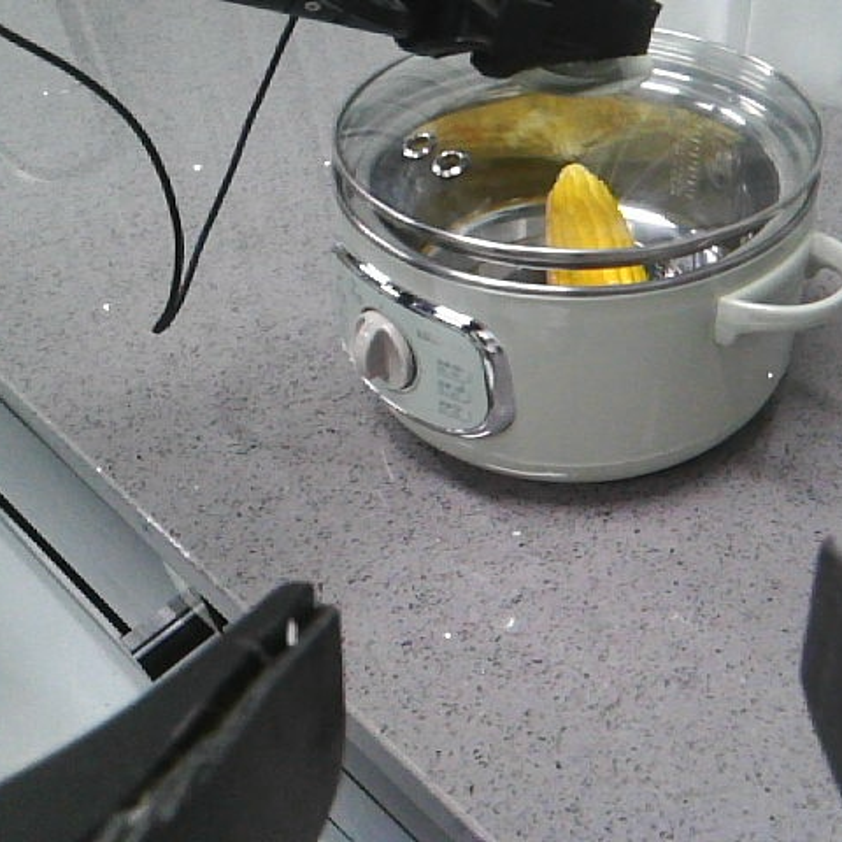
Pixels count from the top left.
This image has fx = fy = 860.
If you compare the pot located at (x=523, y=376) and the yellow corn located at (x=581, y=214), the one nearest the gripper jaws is the pot.
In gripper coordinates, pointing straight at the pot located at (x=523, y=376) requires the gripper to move down.
